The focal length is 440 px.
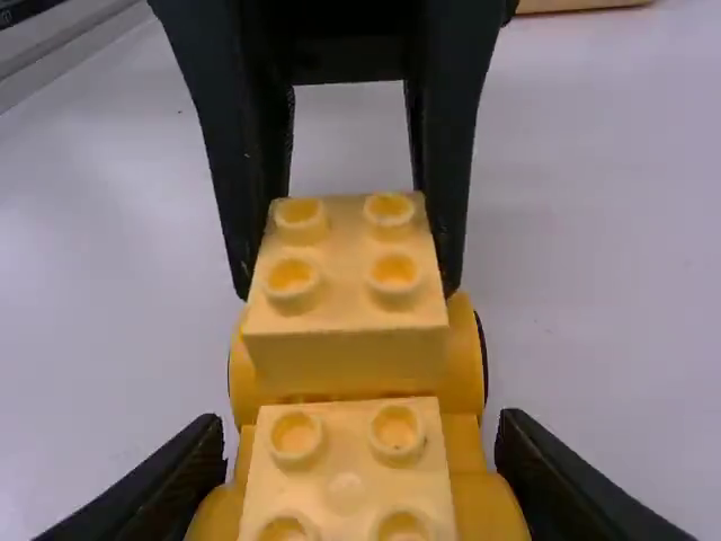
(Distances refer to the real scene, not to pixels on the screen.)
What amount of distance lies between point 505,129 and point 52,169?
24.5cm

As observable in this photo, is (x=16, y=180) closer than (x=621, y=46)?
Yes

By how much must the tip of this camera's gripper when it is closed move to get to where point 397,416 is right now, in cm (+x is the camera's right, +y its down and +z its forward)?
(0.5, -1.0, -1.8)

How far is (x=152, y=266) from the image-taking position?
0.173m

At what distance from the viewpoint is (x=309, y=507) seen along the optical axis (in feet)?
0.223

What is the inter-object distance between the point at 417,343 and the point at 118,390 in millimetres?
103

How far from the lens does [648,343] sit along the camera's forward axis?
12.5cm

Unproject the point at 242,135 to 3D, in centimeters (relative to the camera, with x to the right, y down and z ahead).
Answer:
(-2.1, -2.5, 7.8)

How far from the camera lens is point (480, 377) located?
3.84 inches

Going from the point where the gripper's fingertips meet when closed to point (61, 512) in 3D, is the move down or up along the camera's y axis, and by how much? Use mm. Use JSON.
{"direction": "down", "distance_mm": 24}

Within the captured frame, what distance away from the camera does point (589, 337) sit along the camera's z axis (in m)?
0.129

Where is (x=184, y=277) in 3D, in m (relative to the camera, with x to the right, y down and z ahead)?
(-0.067, 0.001, 0.166)

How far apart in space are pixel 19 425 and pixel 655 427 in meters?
0.173

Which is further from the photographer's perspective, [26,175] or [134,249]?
[26,175]

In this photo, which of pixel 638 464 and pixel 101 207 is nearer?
pixel 638 464

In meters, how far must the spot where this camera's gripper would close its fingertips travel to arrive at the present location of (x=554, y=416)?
0.052

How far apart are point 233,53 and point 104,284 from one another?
0.127 m

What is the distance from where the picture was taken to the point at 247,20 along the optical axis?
8.3 centimetres

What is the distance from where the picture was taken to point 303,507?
2.67 inches

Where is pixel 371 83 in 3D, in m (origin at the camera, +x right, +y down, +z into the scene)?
(0.006, -0.123, 0.283)

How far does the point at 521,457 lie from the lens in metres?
0.080

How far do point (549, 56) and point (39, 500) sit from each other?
33.4 cm

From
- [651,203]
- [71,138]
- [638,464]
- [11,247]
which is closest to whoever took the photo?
[638,464]

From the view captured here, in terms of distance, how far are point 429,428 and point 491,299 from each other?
77 mm

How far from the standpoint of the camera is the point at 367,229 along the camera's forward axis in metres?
0.085

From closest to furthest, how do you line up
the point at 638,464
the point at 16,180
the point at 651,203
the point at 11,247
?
the point at 638,464
the point at 651,203
the point at 11,247
the point at 16,180

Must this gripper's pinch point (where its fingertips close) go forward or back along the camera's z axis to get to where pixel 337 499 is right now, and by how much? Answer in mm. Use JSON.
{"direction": "back", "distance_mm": 27}
